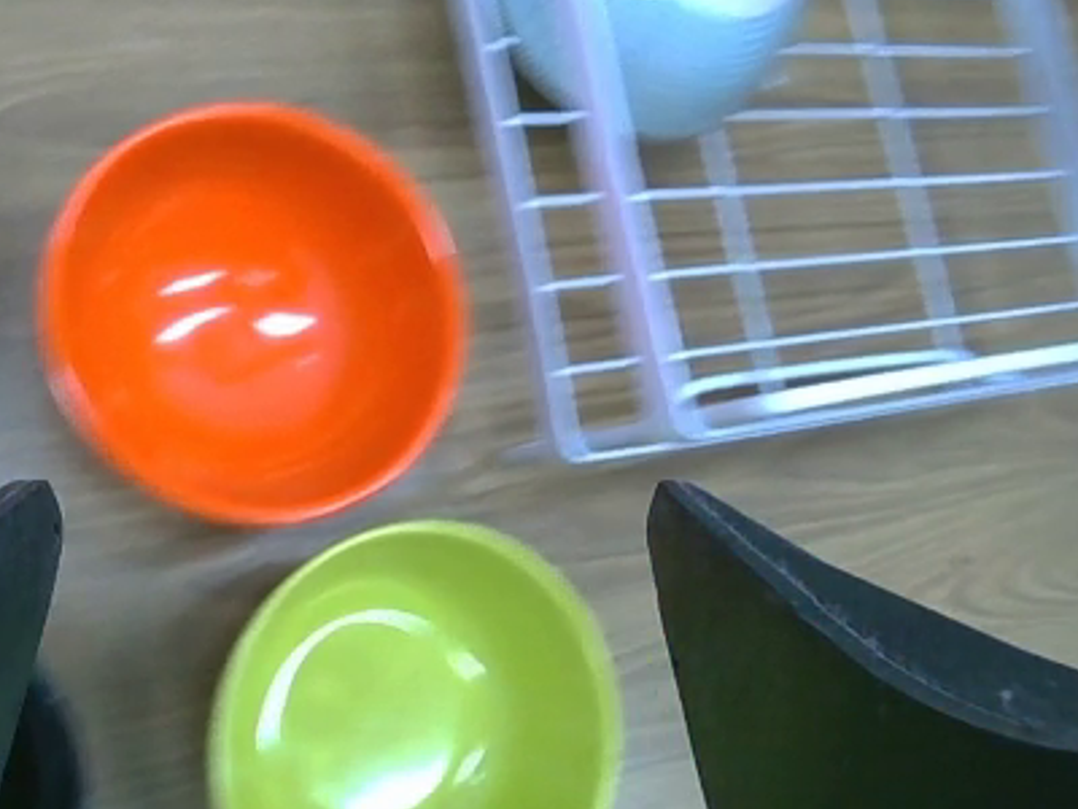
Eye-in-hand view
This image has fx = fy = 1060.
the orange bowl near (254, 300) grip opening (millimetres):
110
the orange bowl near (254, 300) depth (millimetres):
304
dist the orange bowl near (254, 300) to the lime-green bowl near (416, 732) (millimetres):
137
